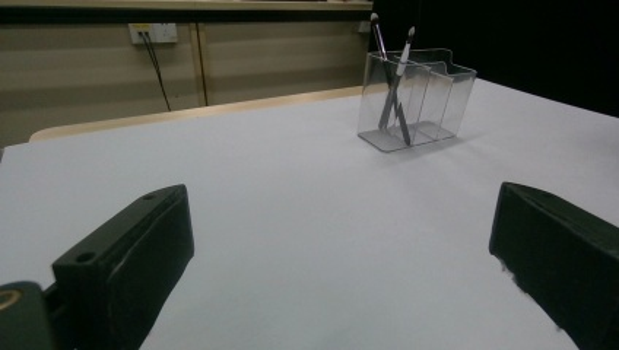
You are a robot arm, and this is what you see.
What's the distance to the spot at pixel (135, 102) from the camera position? Round it.
Approx. 1.32 m
The spot at pixel (362, 289): less than 0.09 m from camera? (yes/no)
No
Tell me which of the spot at pixel (241, 232) and the spot at pixel (462, 161) is more distant from the lens.
The spot at pixel (462, 161)
How far does the spot at pixel (247, 279) lie from the point of view of this shot? Round it.
Approx. 0.21 m
Now find how far the spot at pixel (13, 212) is from the spot at pixel (241, 232). Round it.
Approx. 0.18 m
What's the distance from my viewpoint to the spot at pixel (231, 212)? Round it.
Approx. 0.26 m
Less than 0.1 m from the camera: is that where the spot at pixel (13, 212) is? (yes/no)
No
Between the spot at pixel (462, 161) and the spot at pixel (247, 279), how far is it? Round it.
Approx. 0.28 m
